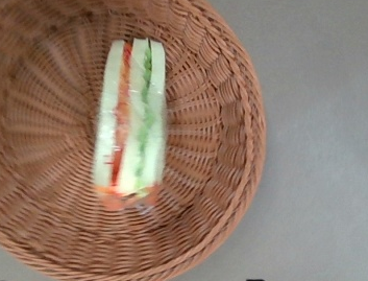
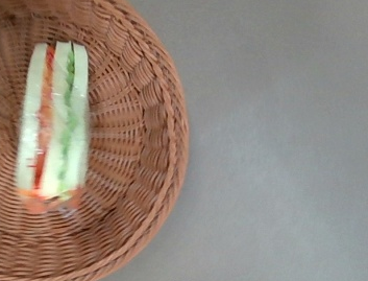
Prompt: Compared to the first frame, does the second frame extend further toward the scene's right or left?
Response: right

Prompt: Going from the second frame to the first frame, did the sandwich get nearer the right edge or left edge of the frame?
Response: right edge

